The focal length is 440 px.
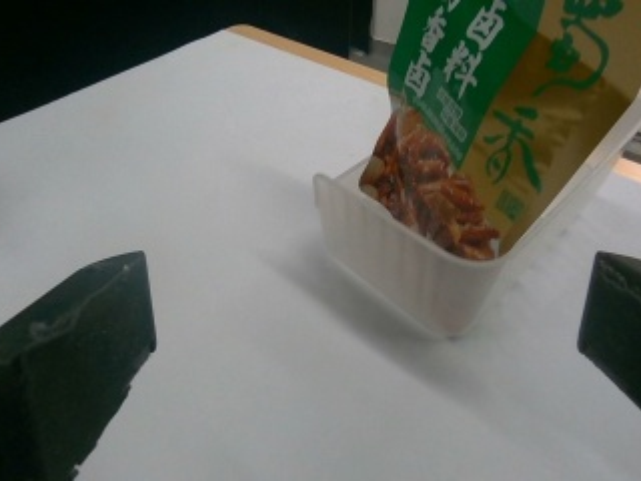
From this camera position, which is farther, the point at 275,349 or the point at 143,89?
the point at 143,89

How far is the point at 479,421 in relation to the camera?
25.6 cm

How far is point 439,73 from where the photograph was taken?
0.251 metres

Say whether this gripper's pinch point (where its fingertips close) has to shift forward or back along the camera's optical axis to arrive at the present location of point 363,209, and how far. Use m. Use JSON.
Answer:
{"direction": "forward", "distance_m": 0.144}

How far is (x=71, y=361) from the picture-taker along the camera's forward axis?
63mm

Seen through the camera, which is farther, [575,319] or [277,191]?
[277,191]

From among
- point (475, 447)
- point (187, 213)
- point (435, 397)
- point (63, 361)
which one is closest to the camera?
point (63, 361)

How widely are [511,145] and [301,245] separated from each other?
0.188 metres

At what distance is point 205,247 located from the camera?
0.360m

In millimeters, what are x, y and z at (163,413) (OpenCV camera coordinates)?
(-97, 107, 269)

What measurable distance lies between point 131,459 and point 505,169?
0.263 meters

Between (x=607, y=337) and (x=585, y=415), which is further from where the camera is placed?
(x=585, y=415)

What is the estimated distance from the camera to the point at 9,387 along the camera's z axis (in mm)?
54

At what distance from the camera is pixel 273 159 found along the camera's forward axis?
1.426ft

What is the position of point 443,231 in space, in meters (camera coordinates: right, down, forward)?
(0.078, -0.006, 0.275)

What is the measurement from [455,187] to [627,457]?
17.9 centimetres

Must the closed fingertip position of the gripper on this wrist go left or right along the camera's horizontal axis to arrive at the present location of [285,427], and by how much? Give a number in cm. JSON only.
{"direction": "left", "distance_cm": 3.2}

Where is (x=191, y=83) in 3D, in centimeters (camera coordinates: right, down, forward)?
(-16.2, -19.8, 54.8)

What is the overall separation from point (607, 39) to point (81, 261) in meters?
0.372

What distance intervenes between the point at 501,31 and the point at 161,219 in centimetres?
30.0

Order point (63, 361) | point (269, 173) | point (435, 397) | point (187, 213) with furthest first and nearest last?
point (269, 173) > point (187, 213) > point (435, 397) > point (63, 361)

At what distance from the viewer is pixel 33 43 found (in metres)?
0.765

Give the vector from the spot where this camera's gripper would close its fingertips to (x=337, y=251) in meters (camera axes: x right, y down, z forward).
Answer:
(0.002, 0.002, 0.213)

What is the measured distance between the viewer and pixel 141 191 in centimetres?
41.1

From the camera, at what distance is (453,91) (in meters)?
0.241

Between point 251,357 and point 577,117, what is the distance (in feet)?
0.754

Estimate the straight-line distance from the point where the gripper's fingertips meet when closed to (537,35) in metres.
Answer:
0.150
